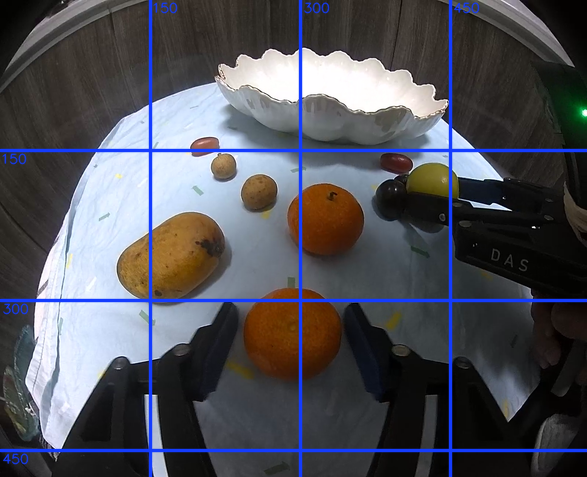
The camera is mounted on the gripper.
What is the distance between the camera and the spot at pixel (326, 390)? 10cm
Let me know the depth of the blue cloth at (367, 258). 14cm
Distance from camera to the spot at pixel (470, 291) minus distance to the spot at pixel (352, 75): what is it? -16cm
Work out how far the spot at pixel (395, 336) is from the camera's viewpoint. 11cm
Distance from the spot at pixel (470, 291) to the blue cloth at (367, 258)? 9cm
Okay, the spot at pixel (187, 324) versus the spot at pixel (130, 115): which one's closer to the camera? The spot at pixel (187, 324)
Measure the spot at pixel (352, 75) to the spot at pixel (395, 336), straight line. 39cm
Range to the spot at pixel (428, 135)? 24cm
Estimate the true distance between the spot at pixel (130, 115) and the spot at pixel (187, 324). 42cm
